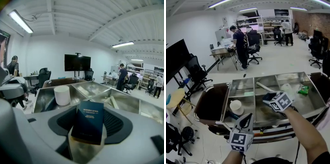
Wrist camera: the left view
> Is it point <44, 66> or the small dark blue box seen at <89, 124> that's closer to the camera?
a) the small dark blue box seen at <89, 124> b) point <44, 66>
a) the small dark blue box seen at <89, 124>
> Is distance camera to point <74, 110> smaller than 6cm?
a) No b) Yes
a) No
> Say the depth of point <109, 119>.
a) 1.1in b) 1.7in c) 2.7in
c) 2.7in
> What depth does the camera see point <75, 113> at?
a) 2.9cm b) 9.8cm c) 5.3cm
b) 9.8cm
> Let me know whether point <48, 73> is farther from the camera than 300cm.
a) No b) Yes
a) No
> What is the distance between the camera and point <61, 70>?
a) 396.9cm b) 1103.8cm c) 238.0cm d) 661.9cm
c) 238.0cm
